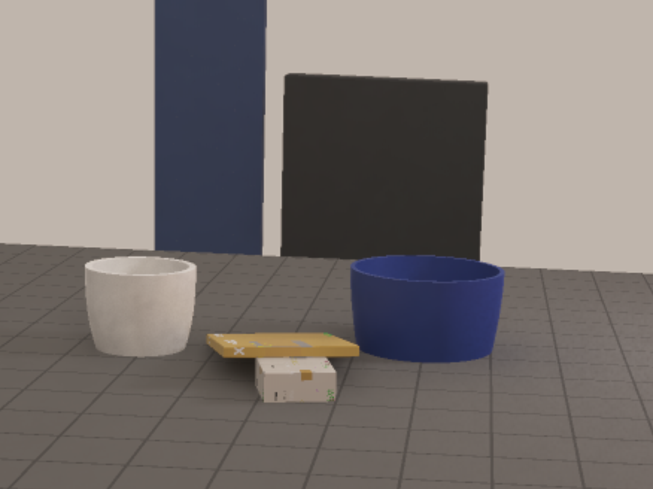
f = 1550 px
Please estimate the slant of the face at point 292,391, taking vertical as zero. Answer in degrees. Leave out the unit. 0
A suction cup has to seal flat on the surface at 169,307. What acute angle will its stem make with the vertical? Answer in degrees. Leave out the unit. 85
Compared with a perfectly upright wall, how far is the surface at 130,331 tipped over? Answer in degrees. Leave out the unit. 10
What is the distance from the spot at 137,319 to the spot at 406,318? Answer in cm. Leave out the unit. 19.2
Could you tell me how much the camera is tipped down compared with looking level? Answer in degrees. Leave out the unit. 9
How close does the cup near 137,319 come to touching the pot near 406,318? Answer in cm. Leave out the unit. 11.5
